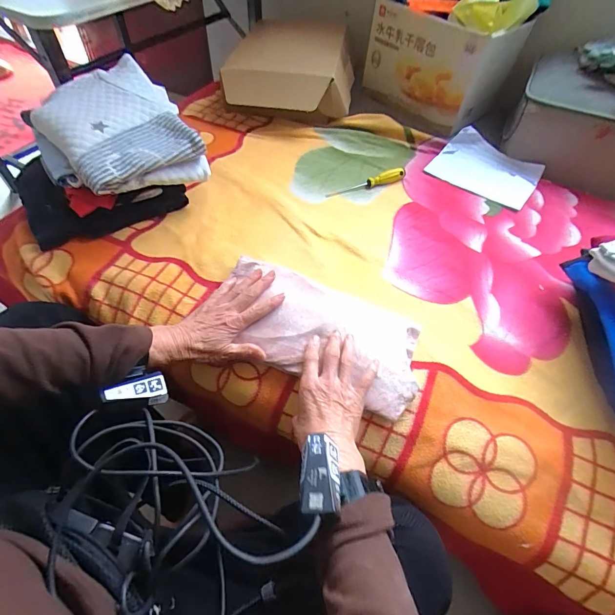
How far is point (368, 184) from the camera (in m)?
0.707
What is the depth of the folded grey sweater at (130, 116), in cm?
62.8
